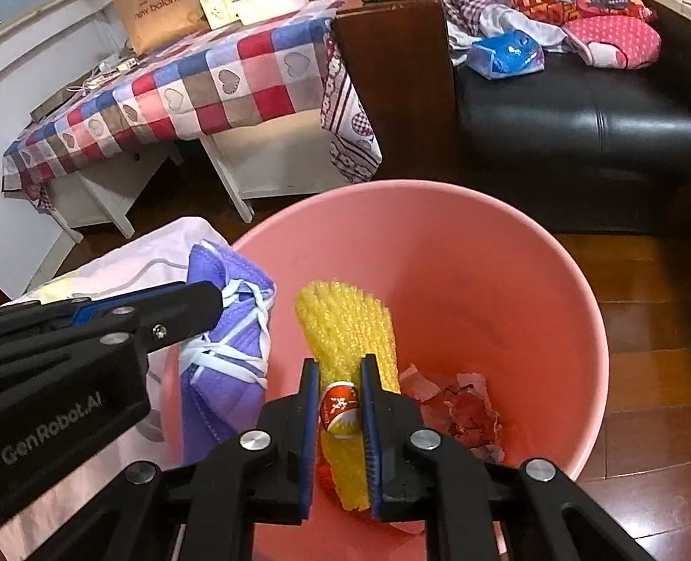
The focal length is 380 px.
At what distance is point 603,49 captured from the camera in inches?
21.36

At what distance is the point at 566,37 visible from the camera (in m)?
0.60

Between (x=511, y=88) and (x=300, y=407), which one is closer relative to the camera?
(x=300, y=407)

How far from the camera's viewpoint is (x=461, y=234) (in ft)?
0.77

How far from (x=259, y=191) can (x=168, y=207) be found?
1.626ft

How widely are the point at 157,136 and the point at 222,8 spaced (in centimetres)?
40.9

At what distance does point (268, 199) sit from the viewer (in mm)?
1111

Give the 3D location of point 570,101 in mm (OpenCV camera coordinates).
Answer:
(417, -326, 549)

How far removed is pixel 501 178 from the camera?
691mm

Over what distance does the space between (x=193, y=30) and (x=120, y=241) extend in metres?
0.81

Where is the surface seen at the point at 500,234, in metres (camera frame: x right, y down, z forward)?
(0.093, -0.027, 0.211)

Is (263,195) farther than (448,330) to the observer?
Yes

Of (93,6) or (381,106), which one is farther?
(93,6)

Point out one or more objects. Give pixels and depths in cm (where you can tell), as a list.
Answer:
- yellow foam net (346, 320)
- pink bin (490, 247): 22.5 cm

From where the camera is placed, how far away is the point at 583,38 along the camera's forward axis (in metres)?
0.57

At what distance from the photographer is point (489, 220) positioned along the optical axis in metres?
0.21

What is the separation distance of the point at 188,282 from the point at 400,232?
15.8cm

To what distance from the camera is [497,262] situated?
0.747 ft
